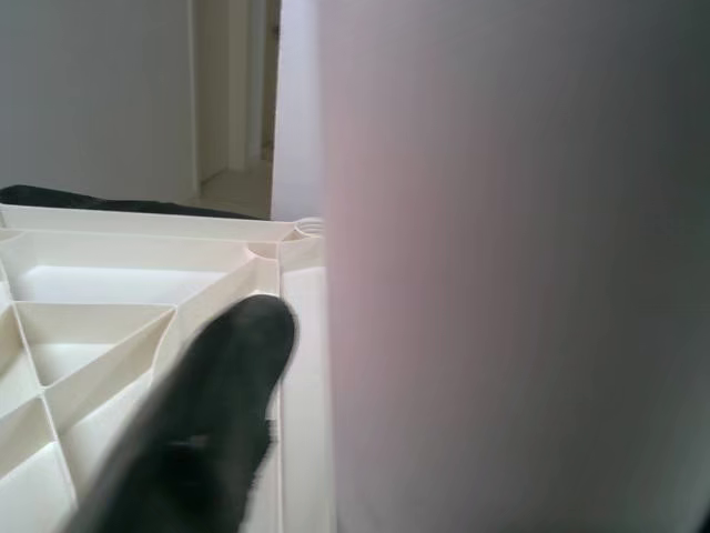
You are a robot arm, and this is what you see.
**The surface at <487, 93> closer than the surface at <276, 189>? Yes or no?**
Yes

